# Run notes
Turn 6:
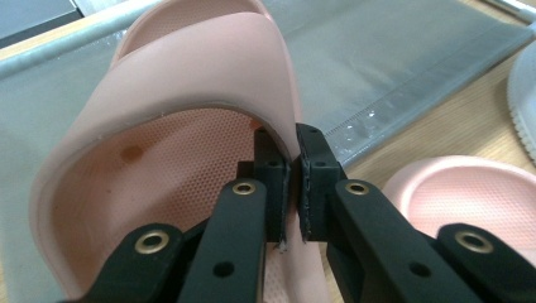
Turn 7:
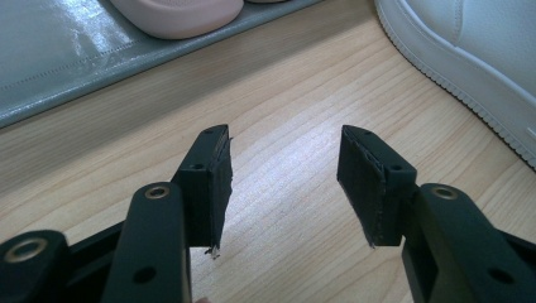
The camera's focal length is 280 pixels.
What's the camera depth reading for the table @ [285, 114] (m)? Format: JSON {"answer_m": 0.195}
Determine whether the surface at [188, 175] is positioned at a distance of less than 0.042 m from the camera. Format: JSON {"answer": false}
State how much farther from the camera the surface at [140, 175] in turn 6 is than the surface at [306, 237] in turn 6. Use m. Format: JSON {"answer_m": 0.054}
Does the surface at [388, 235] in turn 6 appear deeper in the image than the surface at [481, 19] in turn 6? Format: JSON {"answer": false}
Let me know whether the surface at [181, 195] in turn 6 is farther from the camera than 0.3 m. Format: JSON {"answer": false}
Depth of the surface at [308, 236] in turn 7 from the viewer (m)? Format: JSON {"answer_m": 0.155}
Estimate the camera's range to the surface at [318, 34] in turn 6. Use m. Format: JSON {"answer_m": 0.256}
